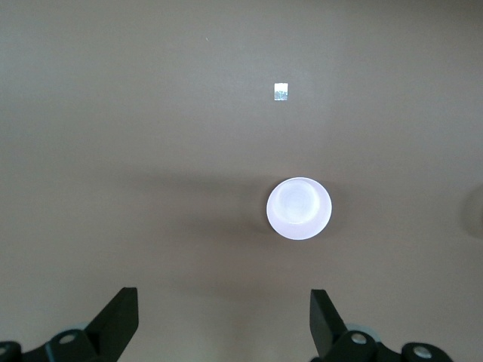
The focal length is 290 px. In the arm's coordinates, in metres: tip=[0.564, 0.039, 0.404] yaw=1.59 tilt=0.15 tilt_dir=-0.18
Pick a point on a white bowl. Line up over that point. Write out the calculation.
White bowl: pixel (299, 205)
Going straight down, the gripper lands at: (244, 167)
Offset right in the picture ≈ 0.107 m
Offset up in the picture ≈ -0.078 m
Picture right, in the arm's axes = (cos(yaw), sin(yaw)) = (cos(1.59), sin(1.59)) = (-0.019, 1.000)
Picture up, in the arm's axes = (-sin(yaw), cos(yaw)) = (-1.000, -0.019)
Move = offset right × picture right + offset up × picture up = 0.107 × (-0.019, 1.000) + (-0.078) × (-1.000, -0.019) = (0.076, 0.108) m
Target = tip + move = (0.564, 0.039) + (0.076, 0.108) = (0.640, 0.147) m
Distance to move = √(0.076² + 0.108²) = 0.132 m
Already lined up (within 0.02 m)? 0.132 ≥ 0.02, so no
